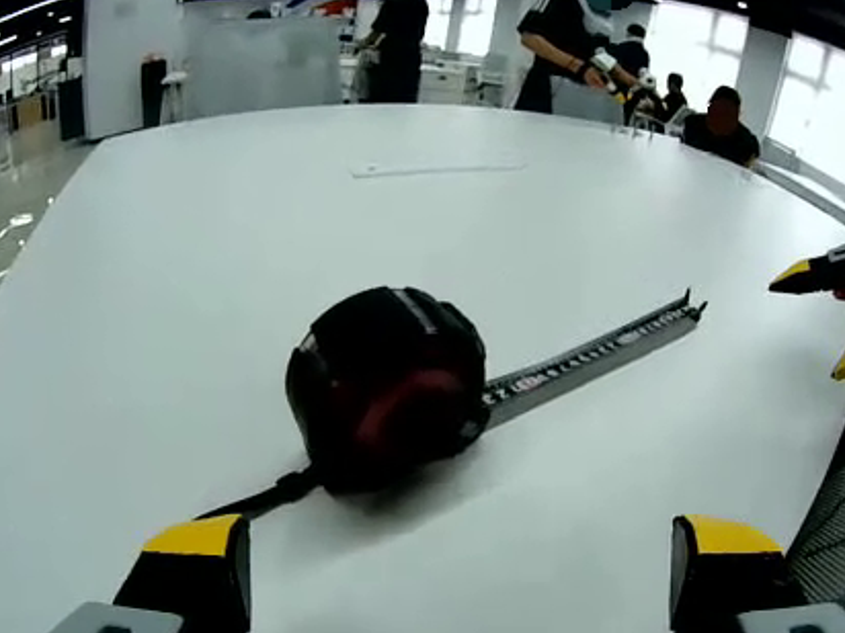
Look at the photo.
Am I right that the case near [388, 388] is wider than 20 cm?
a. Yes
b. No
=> b.
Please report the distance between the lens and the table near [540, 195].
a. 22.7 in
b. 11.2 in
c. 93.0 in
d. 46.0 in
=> a.
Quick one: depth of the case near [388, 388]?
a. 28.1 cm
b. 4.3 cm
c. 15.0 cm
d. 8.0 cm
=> c.
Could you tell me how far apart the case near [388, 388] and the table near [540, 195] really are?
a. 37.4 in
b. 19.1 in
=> b.
